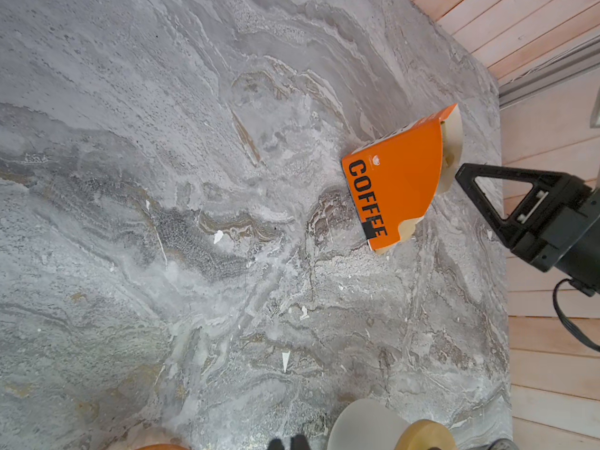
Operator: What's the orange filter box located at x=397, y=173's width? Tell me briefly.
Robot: Around 8.2cm across.
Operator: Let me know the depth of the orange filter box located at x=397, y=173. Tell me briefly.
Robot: The orange filter box located at x=397, y=173 sits about 34.4cm away.
